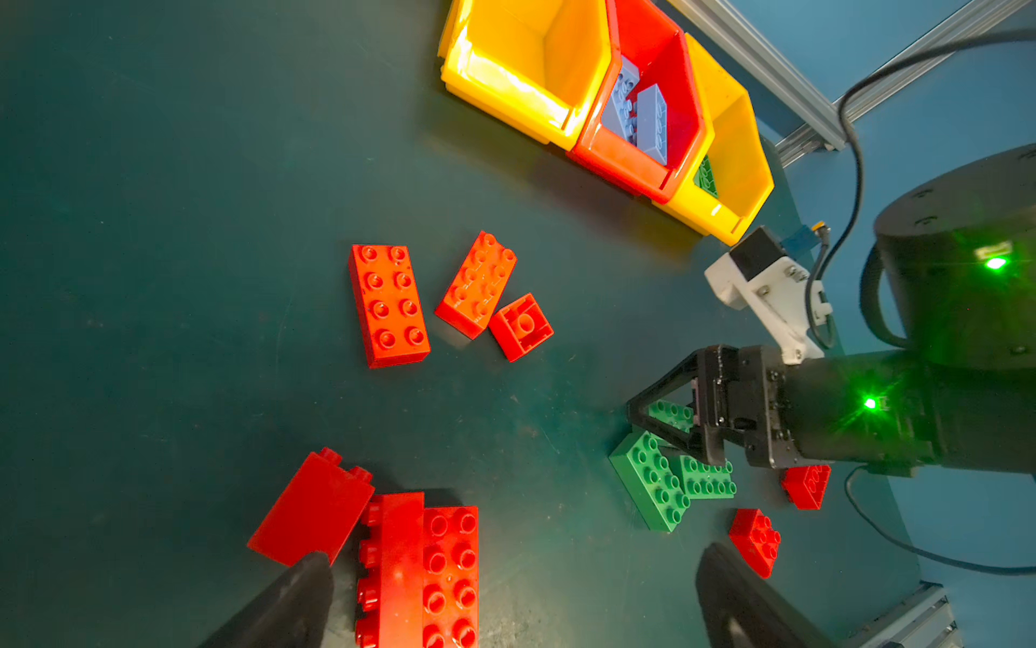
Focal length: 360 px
Query: In a depth map where nearer surfaces are rendered brighter, which of the green brick at [642, 466] or the red lego at [314, 514] would appear brighter?
Result: the red lego
Query: Suppose the frame were flipped horizontally; would the green brick at [642, 466] then be leftward of the red lego at [314, 514]?
Result: yes
Query: Which way in the image would the red lego at [314, 514] need to slide to cover the green brick at [642, 466], left or right?
Result: right
